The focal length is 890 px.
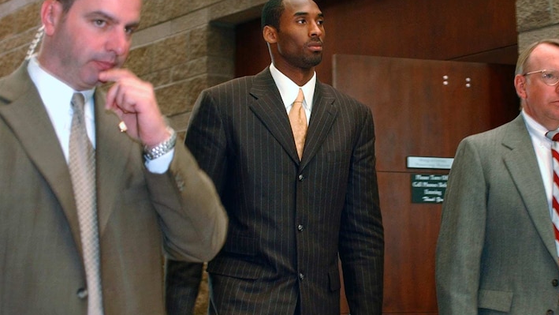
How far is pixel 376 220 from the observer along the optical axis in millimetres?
3125

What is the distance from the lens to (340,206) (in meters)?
3.07

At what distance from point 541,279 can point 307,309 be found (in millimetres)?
767

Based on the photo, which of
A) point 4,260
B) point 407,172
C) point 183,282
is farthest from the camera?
point 407,172

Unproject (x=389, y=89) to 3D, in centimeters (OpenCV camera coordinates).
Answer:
(51, -32, 412)

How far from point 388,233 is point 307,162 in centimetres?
112

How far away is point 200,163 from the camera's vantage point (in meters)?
3.00

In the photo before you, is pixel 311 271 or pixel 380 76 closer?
pixel 311 271

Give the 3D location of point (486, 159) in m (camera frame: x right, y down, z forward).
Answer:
(0.72, 0.01, 3.06)

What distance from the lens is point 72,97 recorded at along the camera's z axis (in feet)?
6.13

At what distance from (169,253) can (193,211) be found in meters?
0.19

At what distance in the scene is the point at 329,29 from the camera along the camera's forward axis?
532cm

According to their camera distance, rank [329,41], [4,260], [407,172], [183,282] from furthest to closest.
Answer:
[329,41]
[407,172]
[183,282]
[4,260]

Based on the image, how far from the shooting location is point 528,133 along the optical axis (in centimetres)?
311

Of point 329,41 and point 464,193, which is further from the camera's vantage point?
point 329,41

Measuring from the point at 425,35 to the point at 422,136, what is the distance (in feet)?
2.84

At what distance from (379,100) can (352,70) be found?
19 cm

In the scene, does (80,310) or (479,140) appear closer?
(80,310)

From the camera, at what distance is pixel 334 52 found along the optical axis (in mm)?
5235

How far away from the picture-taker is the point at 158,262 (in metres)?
1.94

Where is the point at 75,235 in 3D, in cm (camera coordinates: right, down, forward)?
(-39, 15, 173)

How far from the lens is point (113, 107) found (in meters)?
1.78

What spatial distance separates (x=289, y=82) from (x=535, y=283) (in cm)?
109
